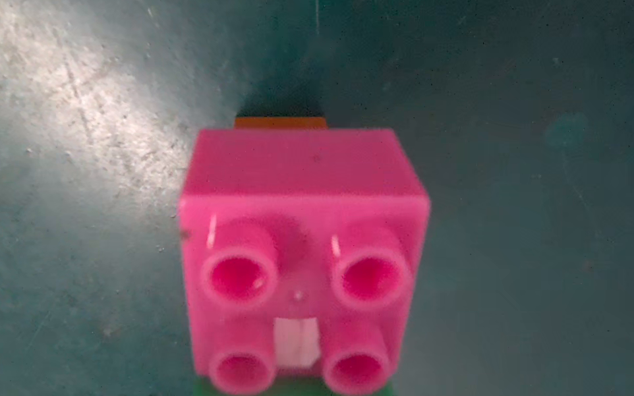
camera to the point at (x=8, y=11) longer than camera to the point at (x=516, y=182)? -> No
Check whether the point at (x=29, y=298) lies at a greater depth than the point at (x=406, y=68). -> Yes
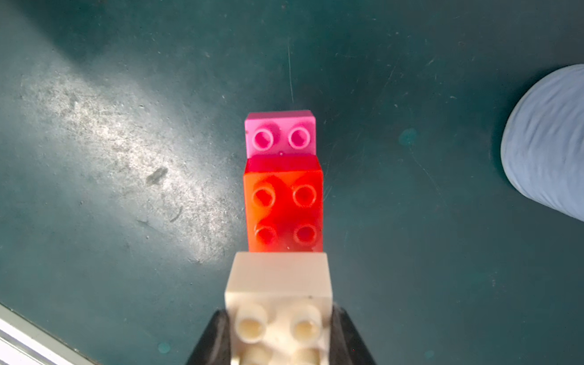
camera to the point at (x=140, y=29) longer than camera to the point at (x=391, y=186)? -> No
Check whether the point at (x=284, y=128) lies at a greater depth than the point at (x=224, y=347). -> Yes
